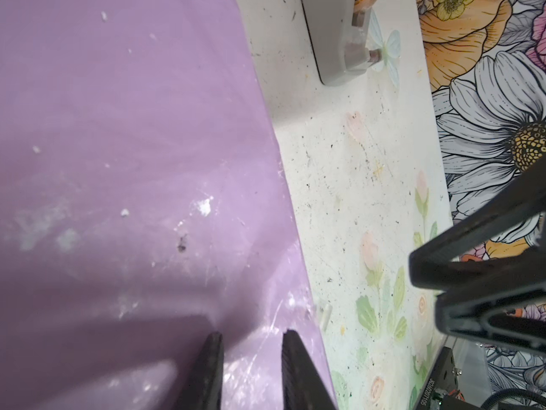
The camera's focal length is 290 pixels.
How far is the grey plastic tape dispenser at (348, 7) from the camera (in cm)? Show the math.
Physical size ≈ 6.2 cm
Edge pixels: (305, 17), (375, 1)
Apparent size = √((375 - 305)² + (17 - 1)²) = 72 px
Distance = focal length × physical size / apparent size = 290 × 6.2 / 72 = 25.0 cm
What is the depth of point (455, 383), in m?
0.449
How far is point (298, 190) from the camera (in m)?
0.245
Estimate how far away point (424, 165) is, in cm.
45.5
